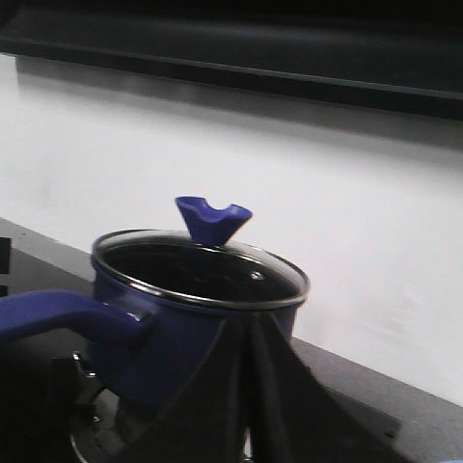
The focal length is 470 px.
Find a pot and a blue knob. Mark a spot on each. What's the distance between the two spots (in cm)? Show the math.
Pot: at (166, 338), depth ≈ 29.8 cm
Blue knob: at (211, 219), depth ≈ 34.8 cm
Difference in the image plane ≈ 7.9 cm
Depth difference = 34.8 - 29.8 = 5.0 cm
Straight-line distance = √(difference in the image plane² + depth difference²) = √(7.9² + 5.0²) = 9.3 cm
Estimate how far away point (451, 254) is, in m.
0.545
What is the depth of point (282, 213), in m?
0.643
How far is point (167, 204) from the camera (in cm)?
73.7
